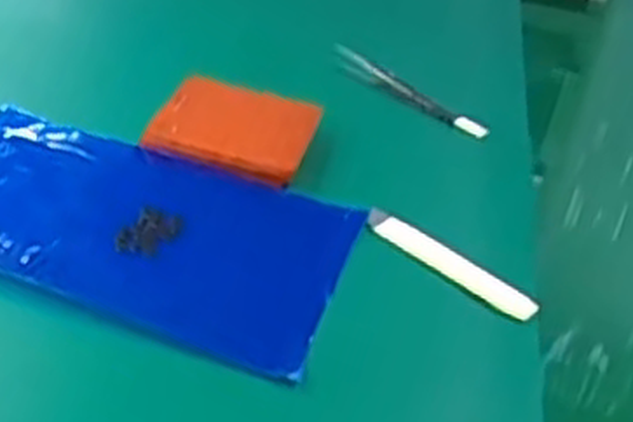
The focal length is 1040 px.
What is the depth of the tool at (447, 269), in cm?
53.8
